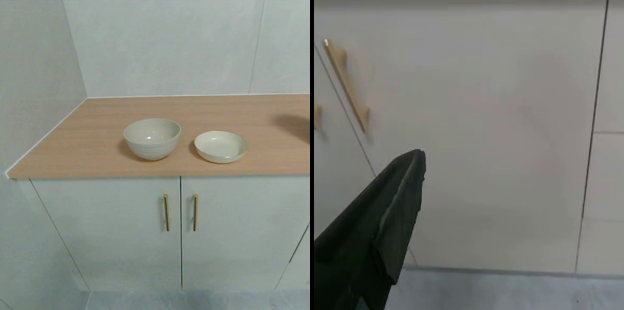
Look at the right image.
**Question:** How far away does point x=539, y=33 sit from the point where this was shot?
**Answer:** 407 mm

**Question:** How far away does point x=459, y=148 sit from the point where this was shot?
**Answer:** 559 mm

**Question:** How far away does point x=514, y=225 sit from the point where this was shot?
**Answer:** 668 mm

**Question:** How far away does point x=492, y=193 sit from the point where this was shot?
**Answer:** 616 mm

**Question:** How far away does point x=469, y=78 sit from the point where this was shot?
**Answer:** 471 mm

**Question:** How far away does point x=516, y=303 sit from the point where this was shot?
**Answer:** 815 mm

